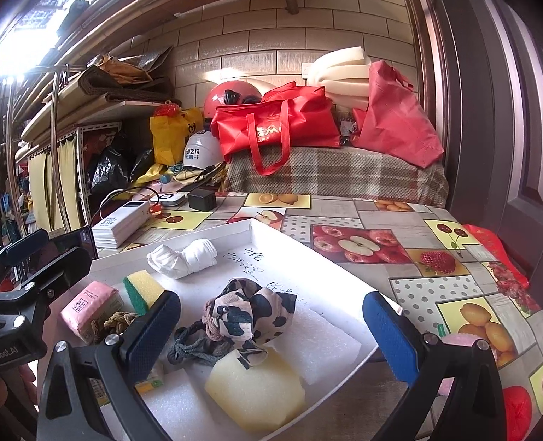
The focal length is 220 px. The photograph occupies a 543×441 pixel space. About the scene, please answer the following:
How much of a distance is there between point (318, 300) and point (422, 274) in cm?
16.6

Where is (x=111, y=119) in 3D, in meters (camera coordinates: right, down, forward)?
(-0.788, -0.509, 0.780)

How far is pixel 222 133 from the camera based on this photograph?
665 mm

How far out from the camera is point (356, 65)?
543mm

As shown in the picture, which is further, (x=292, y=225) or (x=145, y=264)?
(x=292, y=225)

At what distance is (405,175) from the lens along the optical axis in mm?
547

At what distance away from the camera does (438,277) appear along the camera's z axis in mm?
238

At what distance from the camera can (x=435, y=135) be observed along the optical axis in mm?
476

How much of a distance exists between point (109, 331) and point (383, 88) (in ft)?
2.56

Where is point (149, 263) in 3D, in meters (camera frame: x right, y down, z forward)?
(-0.156, 0.054, 0.244)

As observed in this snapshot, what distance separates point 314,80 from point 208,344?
786mm

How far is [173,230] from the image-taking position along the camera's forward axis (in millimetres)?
392

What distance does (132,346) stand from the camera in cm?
5.9

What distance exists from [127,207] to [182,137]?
521mm

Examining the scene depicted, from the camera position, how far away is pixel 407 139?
50.9 centimetres

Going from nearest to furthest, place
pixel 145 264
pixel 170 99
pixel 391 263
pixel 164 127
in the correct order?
1. pixel 145 264
2. pixel 391 263
3. pixel 164 127
4. pixel 170 99

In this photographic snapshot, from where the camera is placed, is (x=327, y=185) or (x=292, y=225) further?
(x=327, y=185)

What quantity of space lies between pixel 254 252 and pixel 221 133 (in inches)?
19.83

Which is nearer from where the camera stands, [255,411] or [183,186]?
[255,411]

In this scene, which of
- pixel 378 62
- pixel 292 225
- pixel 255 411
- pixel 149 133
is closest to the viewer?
pixel 255 411

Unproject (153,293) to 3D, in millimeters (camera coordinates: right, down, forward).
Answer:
(-103, 63, 164)

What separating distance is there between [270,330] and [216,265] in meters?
0.17

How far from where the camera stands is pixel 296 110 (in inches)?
22.87
